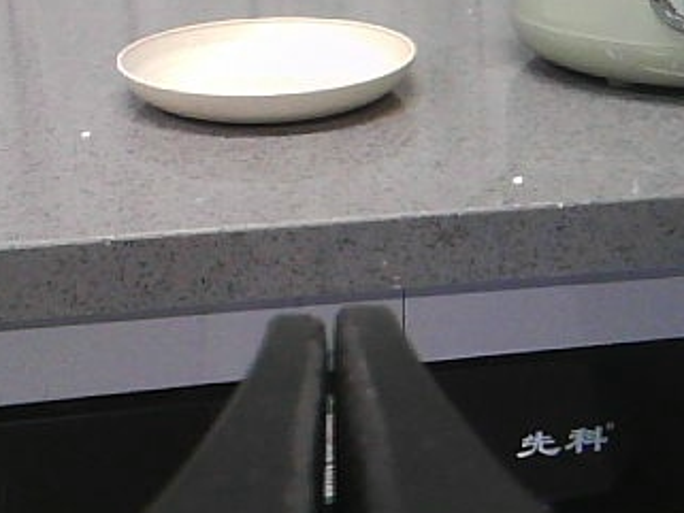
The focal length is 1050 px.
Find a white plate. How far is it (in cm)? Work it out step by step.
Pixel: (280, 67)
Edge pixels: (120, 70), (405, 70)
Size in the image = 405 - 120 = 285 px
Physical size ~ 18.4 cm
Distance from the camera = focal length * physical size / size in the image = 1050 * 18.4 / 285 = 67.8 cm
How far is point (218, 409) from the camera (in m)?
0.535
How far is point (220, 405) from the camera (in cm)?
53.4
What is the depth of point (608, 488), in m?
0.584
